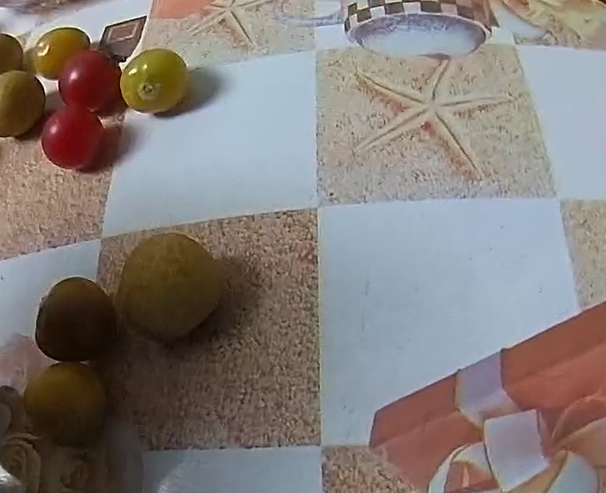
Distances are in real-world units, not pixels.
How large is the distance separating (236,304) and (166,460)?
44 millimetres

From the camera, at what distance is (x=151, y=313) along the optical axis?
0.12 metres

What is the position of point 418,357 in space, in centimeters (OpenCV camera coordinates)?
(2.8, 2.6, 12.7)

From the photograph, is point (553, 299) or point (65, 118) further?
point (65, 118)

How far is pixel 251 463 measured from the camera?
0.12 metres

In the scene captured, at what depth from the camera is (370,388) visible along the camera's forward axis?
12.6 cm

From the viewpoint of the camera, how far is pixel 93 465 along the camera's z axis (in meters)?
0.13

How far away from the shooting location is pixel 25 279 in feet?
0.53

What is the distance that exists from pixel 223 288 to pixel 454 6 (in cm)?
12.9

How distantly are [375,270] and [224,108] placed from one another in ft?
0.25

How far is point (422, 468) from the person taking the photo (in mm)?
115

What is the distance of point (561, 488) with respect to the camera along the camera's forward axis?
0.11 metres

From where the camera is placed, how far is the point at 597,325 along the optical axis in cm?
12.3

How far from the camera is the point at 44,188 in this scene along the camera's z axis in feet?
0.58

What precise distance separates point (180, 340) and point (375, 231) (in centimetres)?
5.9

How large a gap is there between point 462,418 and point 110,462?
0.09m

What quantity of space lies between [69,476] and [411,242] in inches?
4.38

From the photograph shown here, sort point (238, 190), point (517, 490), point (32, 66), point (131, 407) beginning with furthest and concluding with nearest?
point (32, 66), point (238, 190), point (131, 407), point (517, 490)

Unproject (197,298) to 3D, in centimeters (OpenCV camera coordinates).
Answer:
(-2.5, 1.2, 12.6)

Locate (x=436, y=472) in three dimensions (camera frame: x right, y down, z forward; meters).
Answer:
(0.031, 0.051, 0.114)

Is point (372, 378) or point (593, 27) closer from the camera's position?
point (372, 378)

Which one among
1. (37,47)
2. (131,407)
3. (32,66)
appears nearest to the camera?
(131,407)

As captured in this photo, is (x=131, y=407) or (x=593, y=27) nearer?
(x=131, y=407)
